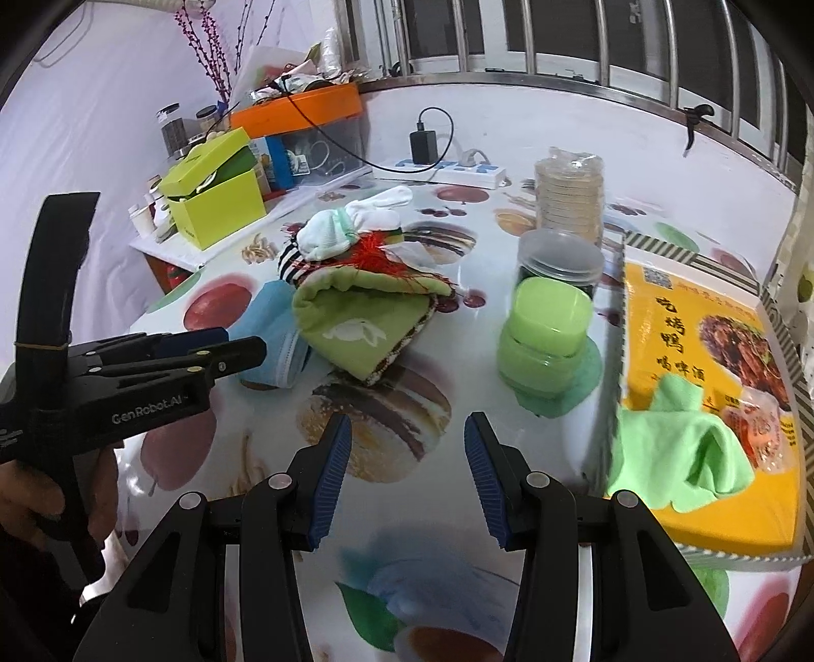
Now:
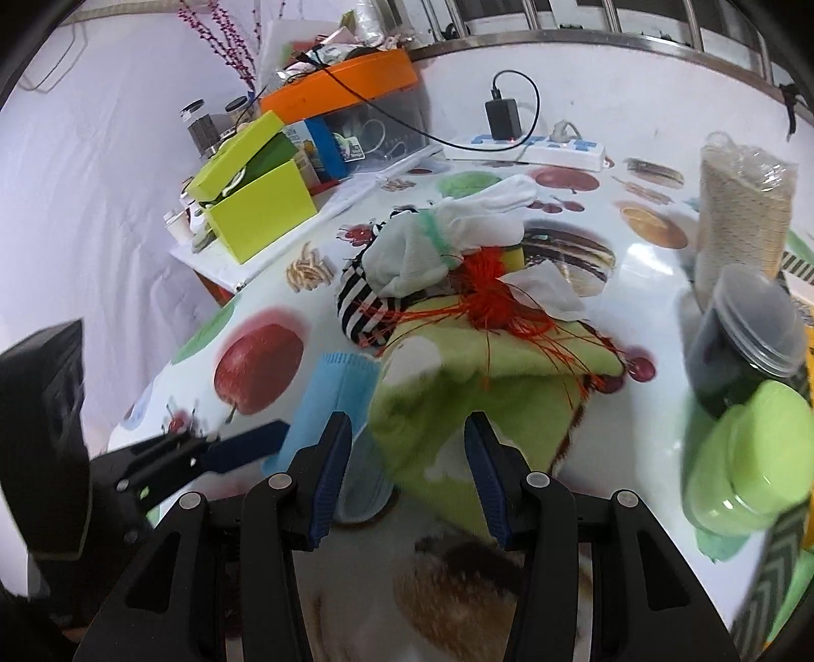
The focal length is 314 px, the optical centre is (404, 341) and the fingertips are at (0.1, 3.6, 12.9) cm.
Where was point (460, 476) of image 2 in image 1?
[343, 338]
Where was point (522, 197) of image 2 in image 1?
[402, 200]
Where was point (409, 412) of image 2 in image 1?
[314, 299]
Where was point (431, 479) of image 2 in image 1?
[326, 337]
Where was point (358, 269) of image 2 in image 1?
[293, 242]
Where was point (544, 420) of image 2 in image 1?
[399, 317]
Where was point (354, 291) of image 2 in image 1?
[289, 253]
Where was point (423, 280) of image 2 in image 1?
[333, 249]
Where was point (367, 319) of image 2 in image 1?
[296, 270]
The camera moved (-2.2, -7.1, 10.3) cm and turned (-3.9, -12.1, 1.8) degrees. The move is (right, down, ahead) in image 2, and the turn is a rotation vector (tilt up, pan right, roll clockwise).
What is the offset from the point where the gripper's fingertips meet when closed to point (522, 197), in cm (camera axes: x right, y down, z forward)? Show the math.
Match in image 1: (402, 200)
Lens distortion: too large to triangulate
Estimated depth ≈ 16.8 cm
Right of the camera ≈ 7.2 cm
Down from the camera ≈ -8.8 cm
Offset = (right, down, depth) - fingertips = (7.2, -8.8, 16.8) - (0.1, 3.6, 12.9) = (7.1, -12.4, 3.9) cm
Between the fingers? no
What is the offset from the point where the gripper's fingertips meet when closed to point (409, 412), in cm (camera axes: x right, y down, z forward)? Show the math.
Match in image 1: (314, 299)
Lens distortion: small
With the camera's turn undone = (314, 299) rotated by (3.9, 12.1, -1.8) degrees = (380, 281)
Disparity in y = 281 - 412 = -131 px
Pixels from centre = 281 - 341 = -60 px
Depth = (focal length · move down - pixels from centre · move ahead) / disparity = (314 · (-7.1) - (-60) · 10.3) / (-131) = (-2229.4 - (-618)) / (-131) = -1611.4 / (-131) = 12.3 cm
Right of the camera = (x - centre x) · depth / focal length = (409 - 404) · 12.3 / 314 = 0.2 cm
Down from the camera = (y - centre y) · depth / focal length = (412 - 341) · 12.3 / 314 = 2.8 cm
Offset = (right, down, depth) - fingertips = (0.2, 2.8, 12.3) - (0.1, 3.6, 12.9) = (0.1, -0.8, -0.6) cm
Between the fingers? yes
